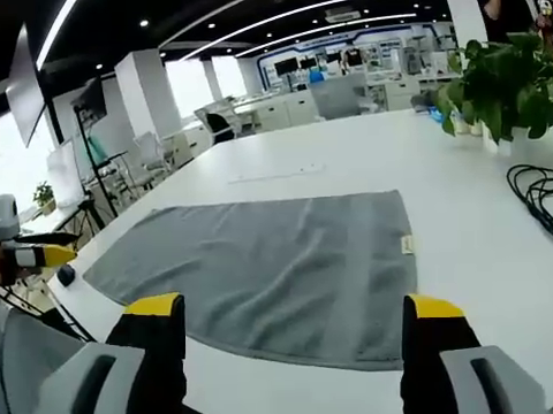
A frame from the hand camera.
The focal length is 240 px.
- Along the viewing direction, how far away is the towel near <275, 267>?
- 35.2 cm
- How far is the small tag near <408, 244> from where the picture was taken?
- 30.4 cm
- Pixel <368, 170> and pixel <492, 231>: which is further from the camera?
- Pixel <368, 170>
